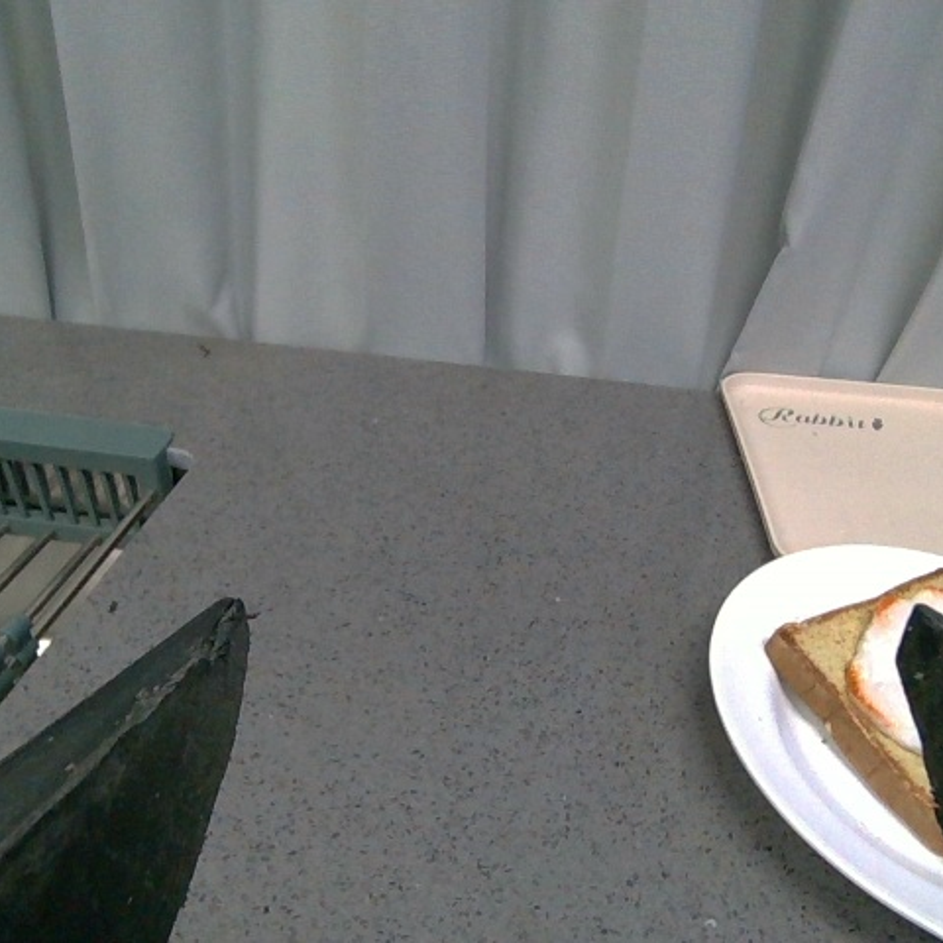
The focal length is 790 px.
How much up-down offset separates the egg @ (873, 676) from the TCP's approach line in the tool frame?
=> Down by 18.3 cm.
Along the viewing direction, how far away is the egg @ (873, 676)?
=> 35.3 cm.
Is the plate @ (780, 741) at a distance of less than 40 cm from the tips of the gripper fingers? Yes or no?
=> Yes.
